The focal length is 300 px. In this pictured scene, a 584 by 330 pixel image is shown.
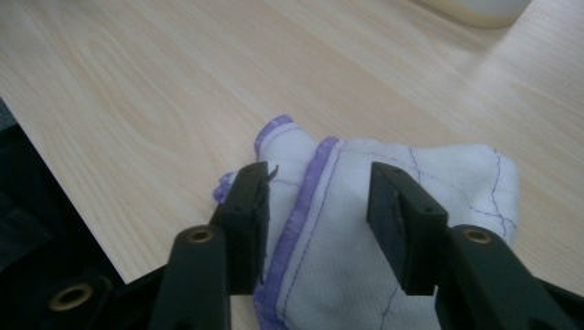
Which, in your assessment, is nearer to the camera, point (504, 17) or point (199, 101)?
point (199, 101)

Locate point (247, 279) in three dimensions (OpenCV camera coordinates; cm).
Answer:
(-1.1, 2.8, 7.3)

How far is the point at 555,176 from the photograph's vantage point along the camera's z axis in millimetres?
172

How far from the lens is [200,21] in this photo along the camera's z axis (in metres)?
0.229

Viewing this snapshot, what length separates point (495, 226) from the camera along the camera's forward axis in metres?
0.115

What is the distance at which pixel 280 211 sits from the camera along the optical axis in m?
0.118

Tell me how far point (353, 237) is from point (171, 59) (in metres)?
0.179

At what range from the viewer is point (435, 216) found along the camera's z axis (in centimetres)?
6.9

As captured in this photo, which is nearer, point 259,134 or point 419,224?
point 419,224

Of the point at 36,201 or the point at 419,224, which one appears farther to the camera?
the point at 36,201

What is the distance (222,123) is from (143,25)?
0.114 meters

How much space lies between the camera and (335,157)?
0.418 ft

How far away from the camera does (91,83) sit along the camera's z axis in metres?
0.197

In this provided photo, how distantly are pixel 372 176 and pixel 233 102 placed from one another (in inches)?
4.78

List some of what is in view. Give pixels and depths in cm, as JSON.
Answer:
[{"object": "crumpled cloth", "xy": [342, 219], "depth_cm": 10.5}]

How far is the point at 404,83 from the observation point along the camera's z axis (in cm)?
20.4

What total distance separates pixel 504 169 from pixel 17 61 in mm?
307

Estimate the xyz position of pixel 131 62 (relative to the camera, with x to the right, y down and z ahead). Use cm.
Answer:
(-11.1, -7.1, 20.7)
